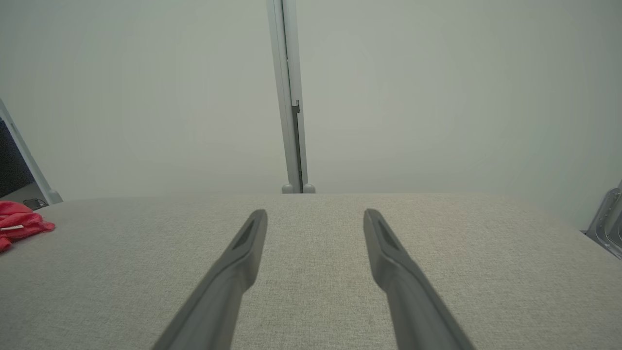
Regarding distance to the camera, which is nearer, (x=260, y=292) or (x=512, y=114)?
(x=260, y=292)

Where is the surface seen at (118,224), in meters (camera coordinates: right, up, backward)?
(-0.324, -0.051, -0.398)

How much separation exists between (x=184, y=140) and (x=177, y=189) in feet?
0.64

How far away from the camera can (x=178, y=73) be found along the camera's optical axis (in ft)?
2.23

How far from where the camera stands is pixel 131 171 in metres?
0.84

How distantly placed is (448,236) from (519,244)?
3.33 inches

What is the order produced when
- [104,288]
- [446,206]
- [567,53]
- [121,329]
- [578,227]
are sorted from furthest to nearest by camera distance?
[578,227]
[567,53]
[446,206]
[104,288]
[121,329]

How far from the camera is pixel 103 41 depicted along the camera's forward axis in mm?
656

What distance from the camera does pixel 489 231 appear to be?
32.7cm

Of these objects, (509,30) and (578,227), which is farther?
(578,227)

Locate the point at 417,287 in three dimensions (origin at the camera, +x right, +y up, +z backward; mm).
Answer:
(31, -27, -69)

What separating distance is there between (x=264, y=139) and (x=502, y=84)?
66.6cm

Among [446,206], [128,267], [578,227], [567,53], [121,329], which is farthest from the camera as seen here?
[578,227]

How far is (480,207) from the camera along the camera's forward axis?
0.39 metres

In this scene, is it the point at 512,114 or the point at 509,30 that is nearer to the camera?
the point at 509,30

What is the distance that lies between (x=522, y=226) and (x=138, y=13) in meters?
0.97

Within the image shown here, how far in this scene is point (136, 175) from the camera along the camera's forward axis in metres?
0.85

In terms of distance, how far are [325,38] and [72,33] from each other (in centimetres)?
73.1

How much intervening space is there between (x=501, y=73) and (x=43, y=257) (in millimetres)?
990

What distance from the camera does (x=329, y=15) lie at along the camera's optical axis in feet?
1.91

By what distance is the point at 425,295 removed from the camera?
66 mm

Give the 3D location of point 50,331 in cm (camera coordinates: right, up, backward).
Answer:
(-25.9, -13.6, -22.2)

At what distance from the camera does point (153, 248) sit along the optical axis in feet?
1.07
